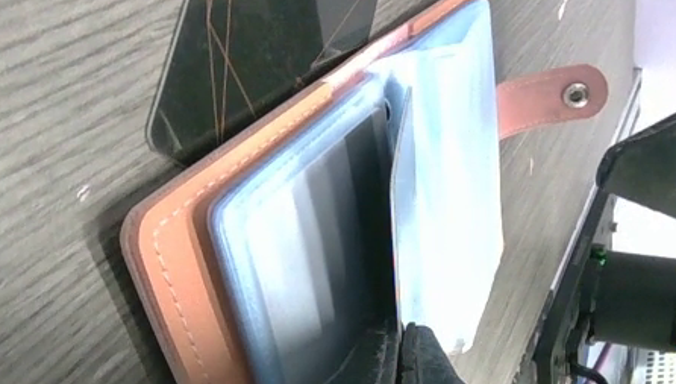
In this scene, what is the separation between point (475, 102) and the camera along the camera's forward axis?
0.632ft

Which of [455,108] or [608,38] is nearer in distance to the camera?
[455,108]

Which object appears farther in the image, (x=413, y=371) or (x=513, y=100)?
(x=513, y=100)

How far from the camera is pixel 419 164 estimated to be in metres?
0.156

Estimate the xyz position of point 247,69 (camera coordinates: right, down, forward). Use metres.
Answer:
(-0.016, -0.022, 0.123)

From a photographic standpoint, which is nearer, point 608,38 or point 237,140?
point 237,140

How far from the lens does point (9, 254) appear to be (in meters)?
0.086

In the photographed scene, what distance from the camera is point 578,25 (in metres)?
0.366

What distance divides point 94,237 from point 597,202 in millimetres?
427

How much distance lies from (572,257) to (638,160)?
0.232 meters

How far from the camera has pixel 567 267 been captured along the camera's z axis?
0.402 meters

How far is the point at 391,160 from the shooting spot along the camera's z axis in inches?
6.02

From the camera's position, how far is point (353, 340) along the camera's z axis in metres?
0.145

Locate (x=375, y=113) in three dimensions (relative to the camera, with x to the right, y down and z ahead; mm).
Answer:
(9, -17, 148)

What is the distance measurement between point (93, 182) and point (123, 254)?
12mm

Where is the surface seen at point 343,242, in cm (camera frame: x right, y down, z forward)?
(0.1, 1.1, 14.0)

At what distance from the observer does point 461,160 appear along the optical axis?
7.21 inches

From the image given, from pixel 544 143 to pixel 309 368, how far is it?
0.234 meters

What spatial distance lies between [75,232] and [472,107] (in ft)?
0.408

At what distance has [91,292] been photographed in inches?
3.83

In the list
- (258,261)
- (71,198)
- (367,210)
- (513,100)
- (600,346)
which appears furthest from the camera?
(600,346)

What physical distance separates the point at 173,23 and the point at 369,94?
0.166ft

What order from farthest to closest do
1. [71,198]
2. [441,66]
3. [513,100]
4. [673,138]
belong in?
[513,100] → [673,138] → [441,66] → [71,198]
